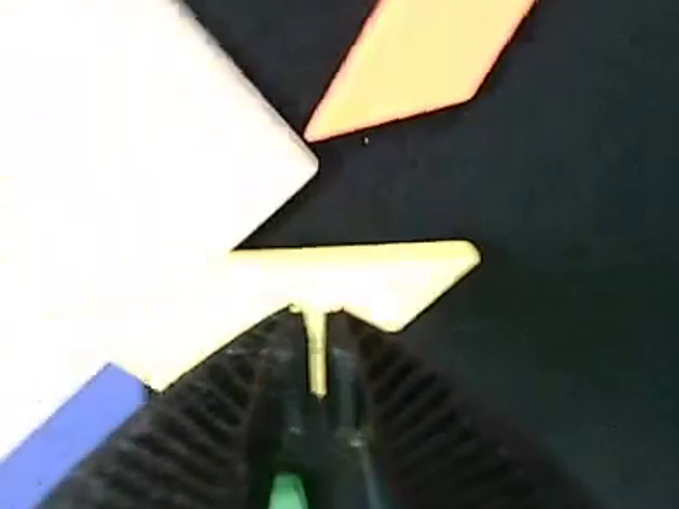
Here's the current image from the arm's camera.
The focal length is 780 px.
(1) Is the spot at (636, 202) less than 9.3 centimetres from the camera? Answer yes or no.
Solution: no
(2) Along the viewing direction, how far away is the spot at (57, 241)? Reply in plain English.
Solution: The camera is 17.1 centimetres from the spot at (57, 241).
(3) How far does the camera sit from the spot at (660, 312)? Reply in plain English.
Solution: Roughly 19.1 centimetres.
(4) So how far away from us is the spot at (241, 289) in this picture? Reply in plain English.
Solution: Maybe 17.8 centimetres.
